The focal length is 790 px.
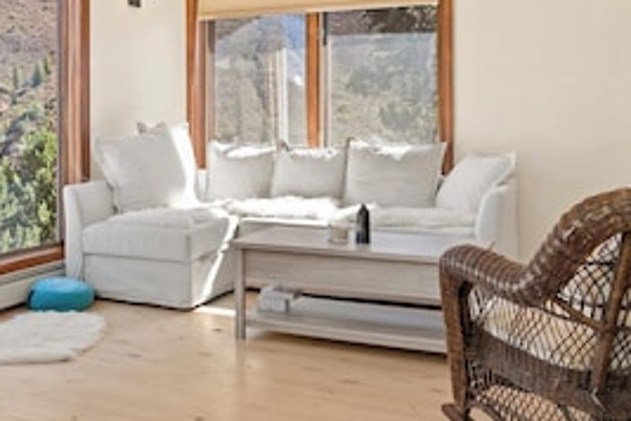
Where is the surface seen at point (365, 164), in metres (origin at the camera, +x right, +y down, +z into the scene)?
(0.30, -0.31, 5.26)

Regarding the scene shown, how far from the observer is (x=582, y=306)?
2335 millimetres

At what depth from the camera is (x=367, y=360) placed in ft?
11.9

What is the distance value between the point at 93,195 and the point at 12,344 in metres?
1.31

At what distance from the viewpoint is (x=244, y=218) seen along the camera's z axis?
498 cm

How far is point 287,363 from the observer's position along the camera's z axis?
139 inches

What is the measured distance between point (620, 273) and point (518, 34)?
3.42m

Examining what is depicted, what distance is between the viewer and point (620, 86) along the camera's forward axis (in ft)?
17.0

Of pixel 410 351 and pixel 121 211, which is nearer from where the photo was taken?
pixel 410 351

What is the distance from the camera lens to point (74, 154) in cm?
482

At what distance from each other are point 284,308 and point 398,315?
54 centimetres

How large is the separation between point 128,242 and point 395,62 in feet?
7.94

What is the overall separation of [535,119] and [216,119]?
2.29 m

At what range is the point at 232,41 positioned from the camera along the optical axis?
610 cm

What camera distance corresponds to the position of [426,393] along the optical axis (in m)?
3.25

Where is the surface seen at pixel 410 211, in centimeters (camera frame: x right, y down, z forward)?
(53, -1, 488)

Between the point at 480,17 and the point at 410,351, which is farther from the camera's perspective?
the point at 480,17

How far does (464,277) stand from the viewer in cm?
264

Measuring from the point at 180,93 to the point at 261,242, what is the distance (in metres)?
2.61

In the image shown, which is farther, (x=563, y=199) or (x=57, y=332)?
(x=563, y=199)

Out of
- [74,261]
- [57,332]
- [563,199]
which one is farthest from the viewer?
[563,199]

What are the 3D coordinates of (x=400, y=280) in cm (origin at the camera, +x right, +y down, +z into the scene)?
(35, 29, 362)

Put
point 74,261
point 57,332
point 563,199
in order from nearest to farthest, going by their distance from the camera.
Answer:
point 57,332
point 74,261
point 563,199
